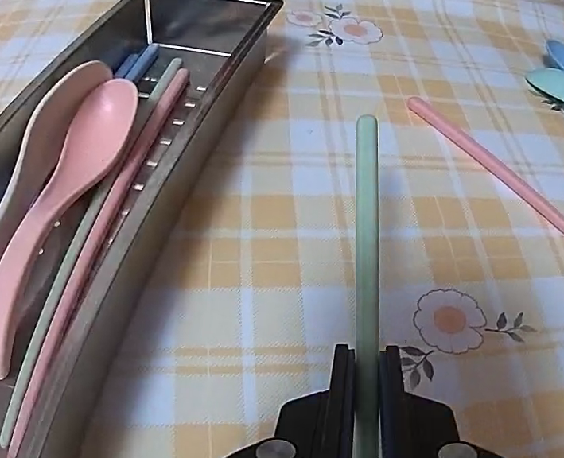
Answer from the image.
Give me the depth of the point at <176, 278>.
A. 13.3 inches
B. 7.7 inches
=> B. 7.7 inches
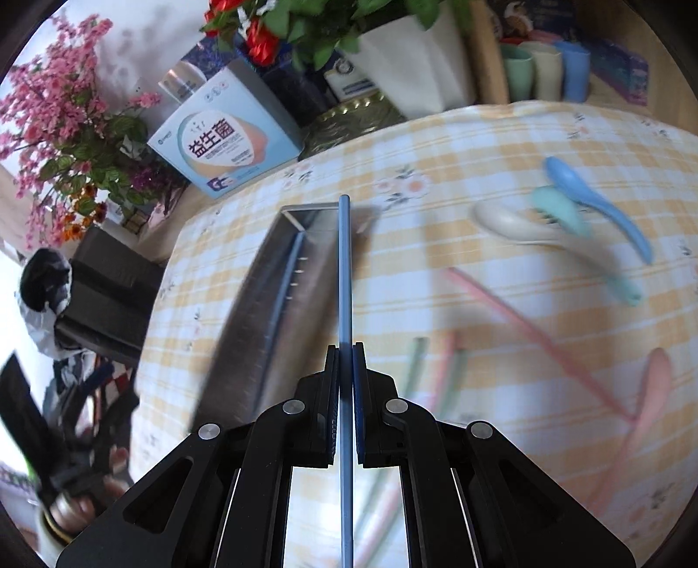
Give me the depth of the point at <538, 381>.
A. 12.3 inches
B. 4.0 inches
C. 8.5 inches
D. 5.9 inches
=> D. 5.9 inches
